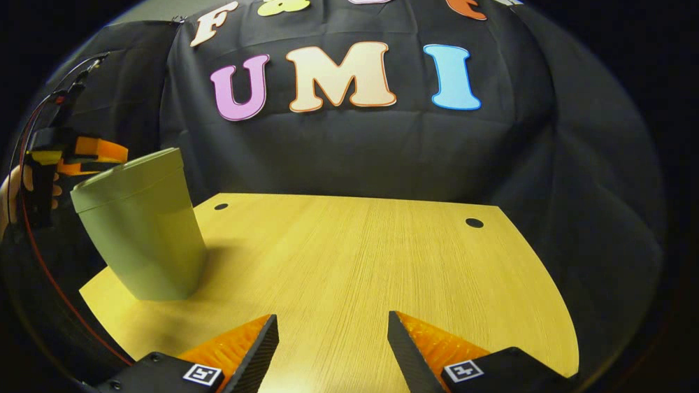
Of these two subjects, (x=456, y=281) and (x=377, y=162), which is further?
(x=377, y=162)

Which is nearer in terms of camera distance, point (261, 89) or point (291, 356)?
point (291, 356)

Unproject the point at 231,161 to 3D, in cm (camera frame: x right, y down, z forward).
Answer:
(-45.9, -17.5, 82.3)

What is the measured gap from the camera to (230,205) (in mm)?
718

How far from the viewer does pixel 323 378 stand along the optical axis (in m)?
0.172

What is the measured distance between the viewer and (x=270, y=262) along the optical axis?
395mm

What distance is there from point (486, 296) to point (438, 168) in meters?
0.465

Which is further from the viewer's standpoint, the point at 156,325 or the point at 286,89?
the point at 286,89

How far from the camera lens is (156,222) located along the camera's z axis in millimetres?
245

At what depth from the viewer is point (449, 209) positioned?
2.054 feet

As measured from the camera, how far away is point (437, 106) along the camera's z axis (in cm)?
60.0

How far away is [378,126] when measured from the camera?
66.4 cm

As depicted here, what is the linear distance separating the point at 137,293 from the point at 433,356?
1.571 feet

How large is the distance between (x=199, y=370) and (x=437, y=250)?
447mm

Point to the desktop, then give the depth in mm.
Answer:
(374, 265), 387 mm

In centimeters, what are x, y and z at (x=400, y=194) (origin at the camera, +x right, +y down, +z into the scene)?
(16.3, -1.1, 72.1)

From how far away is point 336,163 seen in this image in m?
0.735

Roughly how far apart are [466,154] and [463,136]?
65mm
